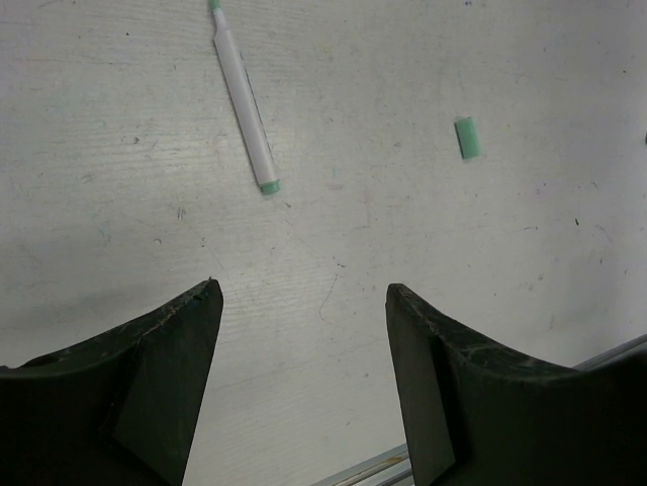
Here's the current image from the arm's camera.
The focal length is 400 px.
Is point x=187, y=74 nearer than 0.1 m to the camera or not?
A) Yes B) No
B
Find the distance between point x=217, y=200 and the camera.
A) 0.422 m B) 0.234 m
B
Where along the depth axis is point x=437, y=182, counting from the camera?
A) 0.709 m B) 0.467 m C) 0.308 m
C
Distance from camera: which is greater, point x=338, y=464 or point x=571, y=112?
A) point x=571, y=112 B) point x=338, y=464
A
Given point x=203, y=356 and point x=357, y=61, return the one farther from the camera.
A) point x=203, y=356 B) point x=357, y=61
B
